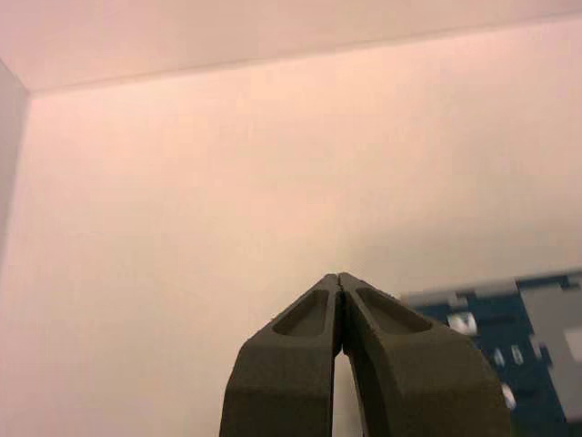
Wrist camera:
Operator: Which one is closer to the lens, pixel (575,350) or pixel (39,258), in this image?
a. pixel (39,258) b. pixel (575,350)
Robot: b.
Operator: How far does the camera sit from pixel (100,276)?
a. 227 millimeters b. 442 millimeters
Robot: b.
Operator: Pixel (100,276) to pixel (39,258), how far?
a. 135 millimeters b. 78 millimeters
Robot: b.
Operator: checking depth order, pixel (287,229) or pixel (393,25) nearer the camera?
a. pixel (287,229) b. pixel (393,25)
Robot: a.
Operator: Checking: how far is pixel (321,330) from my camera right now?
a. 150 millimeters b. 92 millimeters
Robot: b.
